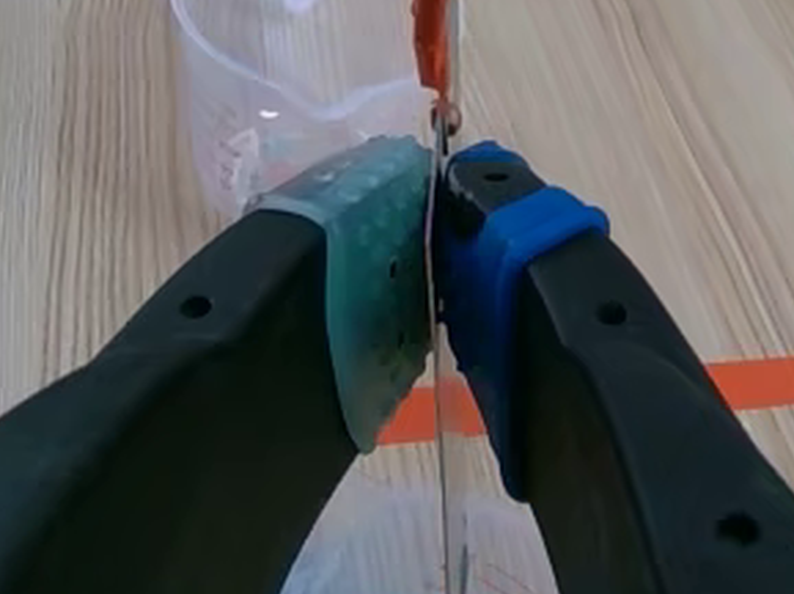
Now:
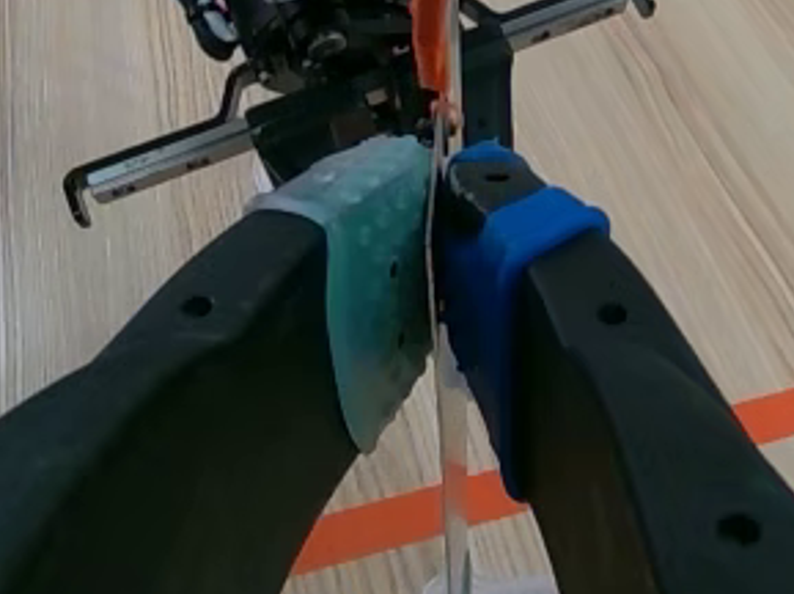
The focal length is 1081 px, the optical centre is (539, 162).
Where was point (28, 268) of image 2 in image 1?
out of view
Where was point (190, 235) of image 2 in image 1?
[78, 75]
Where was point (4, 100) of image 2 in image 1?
out of view
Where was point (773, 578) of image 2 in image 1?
on the gripper
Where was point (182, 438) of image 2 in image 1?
on the gripper
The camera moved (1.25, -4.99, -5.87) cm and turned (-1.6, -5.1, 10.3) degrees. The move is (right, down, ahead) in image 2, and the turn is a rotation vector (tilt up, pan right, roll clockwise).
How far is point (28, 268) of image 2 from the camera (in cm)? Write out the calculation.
Match in image 1: out of view, so can't triangulate
Depth: about 47.4 cm
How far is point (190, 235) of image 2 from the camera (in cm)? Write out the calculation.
Match in image 1: (78, 75)
Lens distortion: small
Corrected for the turn = (78, 75) rotated by (1.6, 5.1, -10.3) degrees = (176, 121)
Shift in y = 121 - 235 = -114 px
Pixels from centre = 121 - 162 = -41 px
Depth = (focal length * move down - pixels from centre * move ahead) / shift = (1081 * (-4.99) - (-41) * (-5.87)) / (-114) = (-5394.19 - 240.67) / (-114) = -5634.86 / (-114) = 49.4 cm
